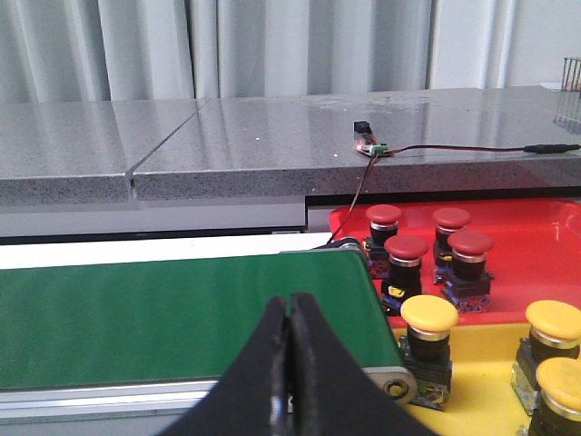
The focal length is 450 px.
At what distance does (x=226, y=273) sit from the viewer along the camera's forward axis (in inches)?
15.11

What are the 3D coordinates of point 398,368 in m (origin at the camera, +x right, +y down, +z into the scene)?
(0.067, 0.097, 0.273)

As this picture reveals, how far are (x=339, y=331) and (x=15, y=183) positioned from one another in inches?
18.81

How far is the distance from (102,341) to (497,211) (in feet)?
1.63

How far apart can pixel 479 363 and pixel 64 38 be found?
1214 millimetres

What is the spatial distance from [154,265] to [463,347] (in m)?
0.27

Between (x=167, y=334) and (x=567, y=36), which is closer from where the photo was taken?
(x=167, y=334)

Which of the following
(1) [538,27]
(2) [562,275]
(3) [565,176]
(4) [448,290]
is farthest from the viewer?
(1) [538,27]

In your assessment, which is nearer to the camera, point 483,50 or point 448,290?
point 448,290

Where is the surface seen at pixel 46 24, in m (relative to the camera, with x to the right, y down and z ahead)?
(-0.605, -0.459, 1.134)

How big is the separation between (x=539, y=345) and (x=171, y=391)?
0.802ft

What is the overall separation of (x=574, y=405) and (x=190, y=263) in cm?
29.5

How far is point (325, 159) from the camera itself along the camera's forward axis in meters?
0.60

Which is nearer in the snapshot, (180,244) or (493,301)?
(493,301)

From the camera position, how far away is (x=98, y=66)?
1.20 metres

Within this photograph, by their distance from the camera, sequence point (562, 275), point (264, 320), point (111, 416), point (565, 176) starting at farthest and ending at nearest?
point (565, 176) → point (562, 275) → point (111, 416) → point (264, 320)

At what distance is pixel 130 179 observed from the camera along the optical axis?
1.880 feet

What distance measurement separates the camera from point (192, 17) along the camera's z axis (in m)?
1.12

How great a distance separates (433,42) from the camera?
1.16 meters

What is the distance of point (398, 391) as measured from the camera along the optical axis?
275 millimetres

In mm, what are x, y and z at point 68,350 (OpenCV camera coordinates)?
(-147, 96, 303)

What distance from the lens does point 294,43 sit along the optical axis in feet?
3.81

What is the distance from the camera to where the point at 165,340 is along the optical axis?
308 mm
